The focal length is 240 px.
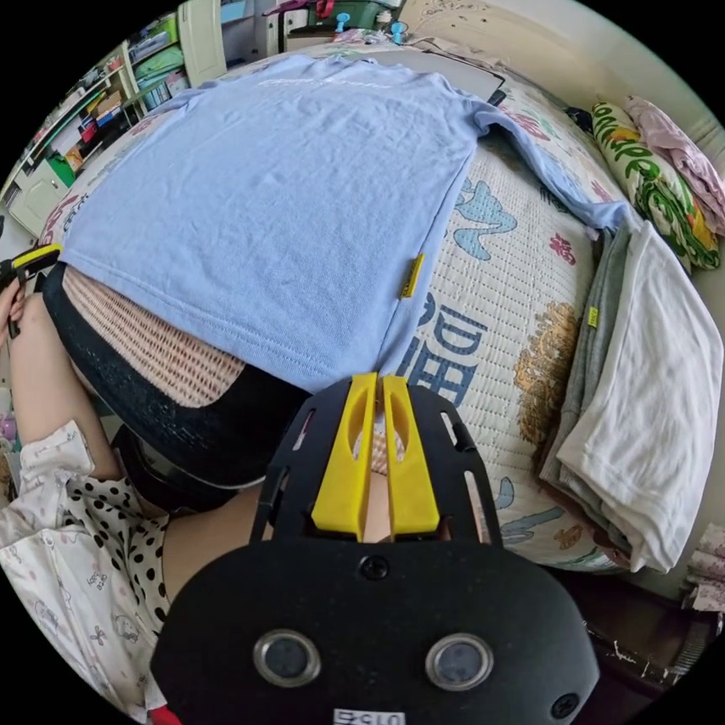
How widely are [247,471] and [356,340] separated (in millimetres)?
216

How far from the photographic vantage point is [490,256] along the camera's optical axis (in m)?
0.367

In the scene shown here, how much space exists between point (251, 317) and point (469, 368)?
30.4 centimetres

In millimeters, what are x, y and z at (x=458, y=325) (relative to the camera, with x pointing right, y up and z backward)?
(141, 57, -337)

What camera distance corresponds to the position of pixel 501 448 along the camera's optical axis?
1.012 feet

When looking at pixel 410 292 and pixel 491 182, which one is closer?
pixel 410 292

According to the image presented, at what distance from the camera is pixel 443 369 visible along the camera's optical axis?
0.323m

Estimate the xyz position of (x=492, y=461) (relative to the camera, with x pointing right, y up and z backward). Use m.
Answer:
(0.195, -0.145, -0.306)

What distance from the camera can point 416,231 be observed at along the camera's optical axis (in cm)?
32.7

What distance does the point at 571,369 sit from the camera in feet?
1.051

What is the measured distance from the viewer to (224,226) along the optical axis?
303 mm

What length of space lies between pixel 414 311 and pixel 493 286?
6.54 inches

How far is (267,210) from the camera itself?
31.2 centimetres

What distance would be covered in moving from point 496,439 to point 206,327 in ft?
1.420

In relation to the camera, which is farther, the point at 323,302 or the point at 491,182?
the point at 491,182

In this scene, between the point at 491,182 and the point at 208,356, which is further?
the point at 491,182

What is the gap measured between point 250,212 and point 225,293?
0.138m

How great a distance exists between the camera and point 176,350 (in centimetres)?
29.4

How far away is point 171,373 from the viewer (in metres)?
0.289

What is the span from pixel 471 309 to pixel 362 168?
30.0 centimetres

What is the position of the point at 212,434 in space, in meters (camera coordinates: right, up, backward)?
(-0.200, -0.090, -0.276)
